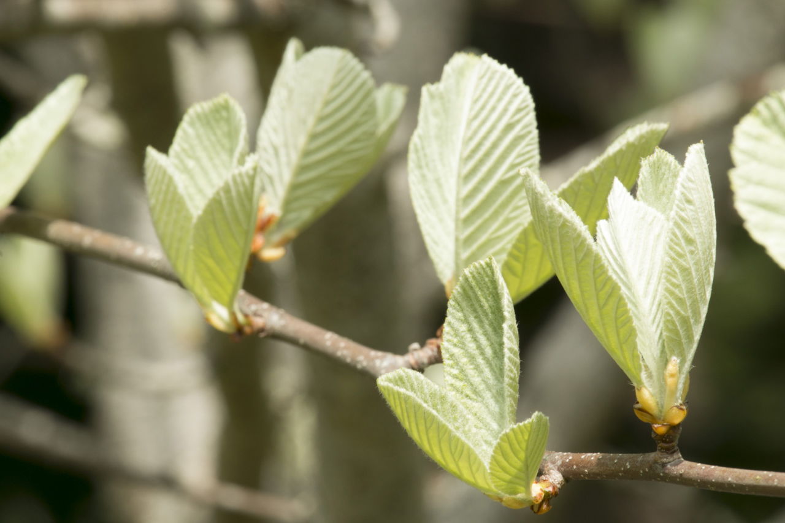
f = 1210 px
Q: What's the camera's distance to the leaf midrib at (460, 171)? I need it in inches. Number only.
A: 9.9
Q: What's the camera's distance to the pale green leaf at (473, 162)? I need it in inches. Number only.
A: 9.9
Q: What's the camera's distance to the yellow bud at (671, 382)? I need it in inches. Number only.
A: 8.9
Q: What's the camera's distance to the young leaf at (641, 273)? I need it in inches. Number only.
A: 8.8
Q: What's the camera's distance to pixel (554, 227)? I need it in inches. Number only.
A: 8.4
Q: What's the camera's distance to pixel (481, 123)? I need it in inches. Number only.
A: 9.8
